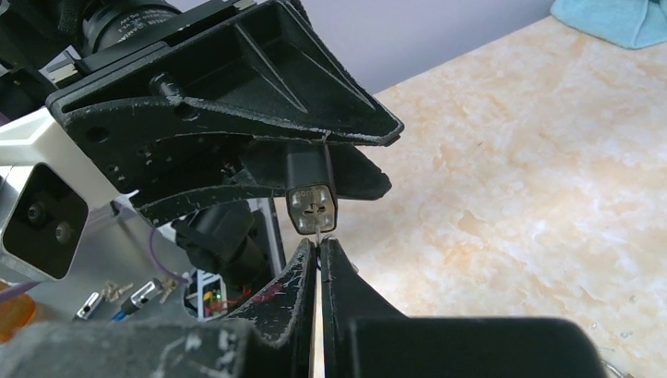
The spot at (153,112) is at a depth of 147 mm.
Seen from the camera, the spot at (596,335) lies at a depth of 376 mm.
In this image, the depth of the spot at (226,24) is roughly 161 mm.
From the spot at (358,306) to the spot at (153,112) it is 109 mm.
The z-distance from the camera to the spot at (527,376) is 31 mm.
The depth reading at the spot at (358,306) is 84 mm.
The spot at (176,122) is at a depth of 152 mm.
